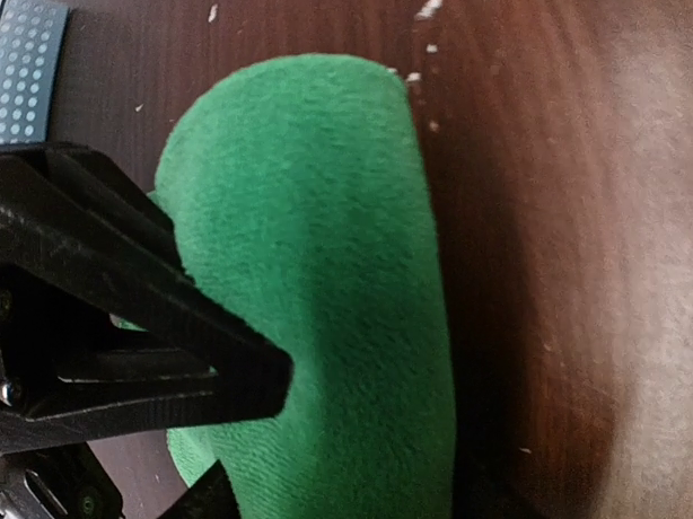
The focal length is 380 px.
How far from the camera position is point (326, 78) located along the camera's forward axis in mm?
57

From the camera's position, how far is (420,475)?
6.6 cm

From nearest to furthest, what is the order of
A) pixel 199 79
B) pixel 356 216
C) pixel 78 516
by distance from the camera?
pixel 356 216
pixel 78 516
pixel 199 79

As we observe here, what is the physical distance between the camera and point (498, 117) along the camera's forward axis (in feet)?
0.271

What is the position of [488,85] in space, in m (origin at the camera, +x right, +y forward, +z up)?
(0.035, 0.083, 0.043)

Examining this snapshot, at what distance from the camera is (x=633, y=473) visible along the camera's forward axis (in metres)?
0.066

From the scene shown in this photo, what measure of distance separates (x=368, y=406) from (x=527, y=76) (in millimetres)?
82

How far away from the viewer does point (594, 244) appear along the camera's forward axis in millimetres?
73

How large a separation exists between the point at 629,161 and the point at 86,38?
0.371 m

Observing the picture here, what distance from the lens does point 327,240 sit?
62mm

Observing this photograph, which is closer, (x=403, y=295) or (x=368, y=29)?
(x=403, y=295)

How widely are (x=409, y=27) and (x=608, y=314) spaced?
0.296ft

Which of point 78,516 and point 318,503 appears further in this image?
point 78,516

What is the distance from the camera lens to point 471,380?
3.54 inches

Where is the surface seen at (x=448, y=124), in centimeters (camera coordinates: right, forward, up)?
(2.6, 8.9, 3.4)

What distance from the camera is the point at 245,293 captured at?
0.211 feet

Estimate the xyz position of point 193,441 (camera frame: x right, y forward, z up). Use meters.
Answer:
(-0.057, 0.122, -0.067)

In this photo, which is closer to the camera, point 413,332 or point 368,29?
point 413,332

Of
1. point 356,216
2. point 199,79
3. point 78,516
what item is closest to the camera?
point 356,216

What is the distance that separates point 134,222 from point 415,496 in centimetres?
8.5

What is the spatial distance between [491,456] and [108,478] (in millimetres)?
141

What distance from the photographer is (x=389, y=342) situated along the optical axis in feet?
0.210

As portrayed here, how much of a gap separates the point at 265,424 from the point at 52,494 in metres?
0.097
